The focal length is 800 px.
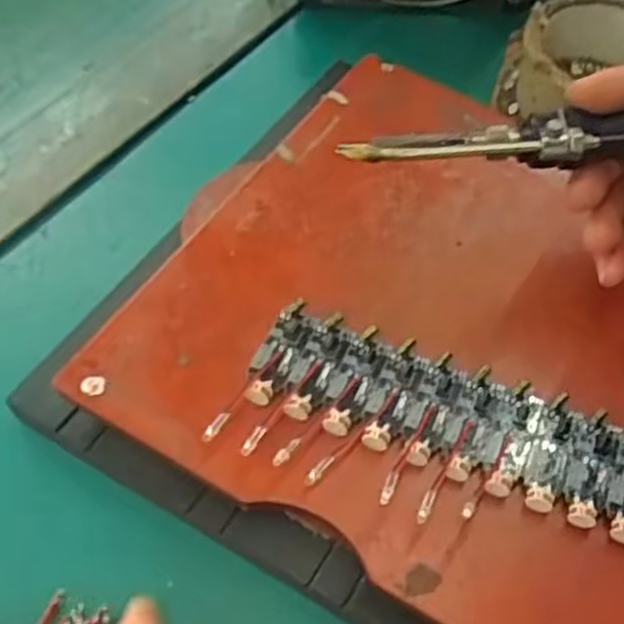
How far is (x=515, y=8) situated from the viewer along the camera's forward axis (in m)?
0.489

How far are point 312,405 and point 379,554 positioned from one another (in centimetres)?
6.1

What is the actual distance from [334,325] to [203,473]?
7.5cm

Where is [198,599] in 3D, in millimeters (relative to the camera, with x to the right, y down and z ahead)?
(-41, 108, 307)

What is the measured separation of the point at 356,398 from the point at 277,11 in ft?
0.924

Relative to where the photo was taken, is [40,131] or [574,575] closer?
[574,575]

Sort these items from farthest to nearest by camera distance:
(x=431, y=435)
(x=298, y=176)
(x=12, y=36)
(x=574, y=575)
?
(x=12, y=36), (x=298, y=176), (x=431, y=435), (x=574, y=575)

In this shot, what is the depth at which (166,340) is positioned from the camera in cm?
32.7

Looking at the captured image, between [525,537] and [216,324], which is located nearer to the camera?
[525,537]

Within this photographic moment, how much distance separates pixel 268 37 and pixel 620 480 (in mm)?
326

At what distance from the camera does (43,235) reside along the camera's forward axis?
40.0 centimetres

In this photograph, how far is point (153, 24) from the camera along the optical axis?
48.6 centimetres

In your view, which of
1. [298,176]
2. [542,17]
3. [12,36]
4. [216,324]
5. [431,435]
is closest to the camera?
[431,435]

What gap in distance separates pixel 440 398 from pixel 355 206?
10.3cm

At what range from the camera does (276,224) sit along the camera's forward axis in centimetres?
35.9

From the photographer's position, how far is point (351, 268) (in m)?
0.347

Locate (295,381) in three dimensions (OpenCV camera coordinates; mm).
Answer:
(-5, 27, 309)

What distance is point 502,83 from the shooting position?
45.8 cm

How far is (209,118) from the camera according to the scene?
1.476ft

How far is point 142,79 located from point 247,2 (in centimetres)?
8.9

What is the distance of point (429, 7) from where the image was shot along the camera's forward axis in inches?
19.26

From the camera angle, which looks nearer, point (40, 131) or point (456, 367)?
point (456, 367)

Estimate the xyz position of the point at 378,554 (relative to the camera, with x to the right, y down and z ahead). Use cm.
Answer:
(2.4, 8.5, 27.7)
